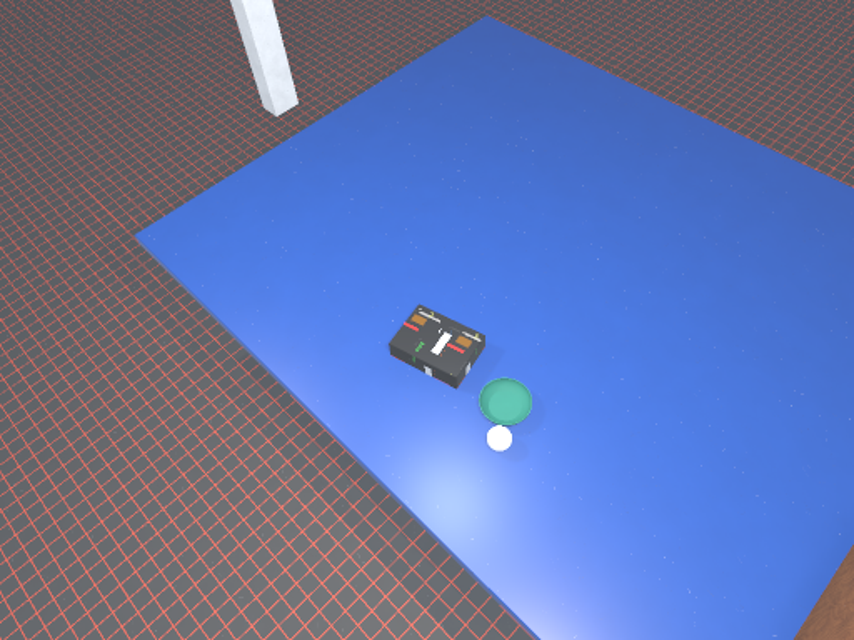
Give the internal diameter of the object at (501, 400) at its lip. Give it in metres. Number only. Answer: 0.09
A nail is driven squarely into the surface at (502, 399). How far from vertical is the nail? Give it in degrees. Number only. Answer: 2
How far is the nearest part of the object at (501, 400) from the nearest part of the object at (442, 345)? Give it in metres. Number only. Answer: 0.05
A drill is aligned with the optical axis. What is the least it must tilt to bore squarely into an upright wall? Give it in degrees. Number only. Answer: 55
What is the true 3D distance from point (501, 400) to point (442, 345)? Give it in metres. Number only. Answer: 0.15
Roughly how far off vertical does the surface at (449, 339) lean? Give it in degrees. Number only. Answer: 90
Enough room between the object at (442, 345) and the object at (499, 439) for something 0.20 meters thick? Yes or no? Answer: no
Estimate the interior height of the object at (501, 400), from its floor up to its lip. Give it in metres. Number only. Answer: 0.02
